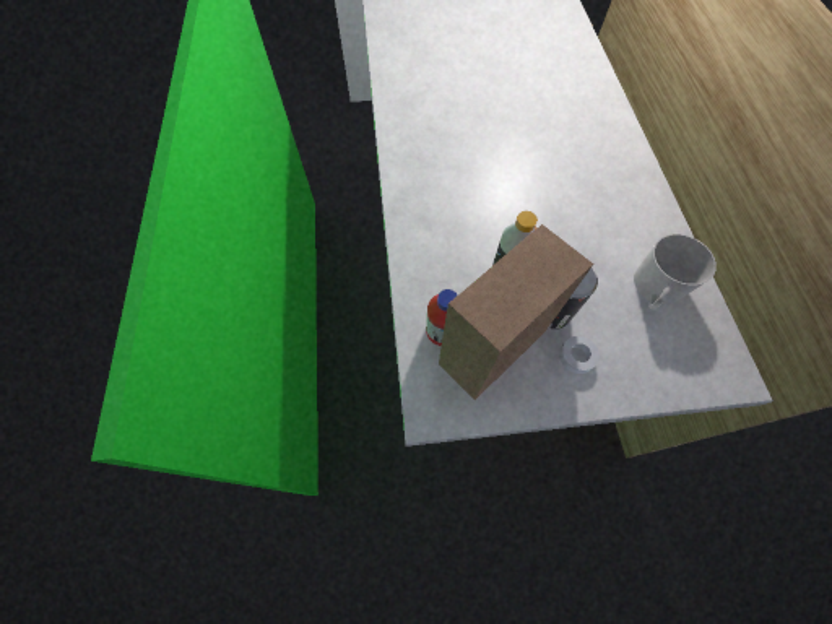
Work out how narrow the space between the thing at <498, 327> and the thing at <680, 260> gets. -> ~17 cm
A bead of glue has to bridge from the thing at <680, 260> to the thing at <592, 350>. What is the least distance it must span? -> ~11 cm
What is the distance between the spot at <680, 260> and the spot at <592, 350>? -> ~24 cm
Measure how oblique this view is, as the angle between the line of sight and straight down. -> ~26°
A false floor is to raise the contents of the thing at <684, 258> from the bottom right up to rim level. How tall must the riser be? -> ~7 cm
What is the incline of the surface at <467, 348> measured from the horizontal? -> ~90°
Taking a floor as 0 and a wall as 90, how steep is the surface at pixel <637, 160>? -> ~0°
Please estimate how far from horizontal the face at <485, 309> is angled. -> ~0°
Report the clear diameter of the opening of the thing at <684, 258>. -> ~9 cm
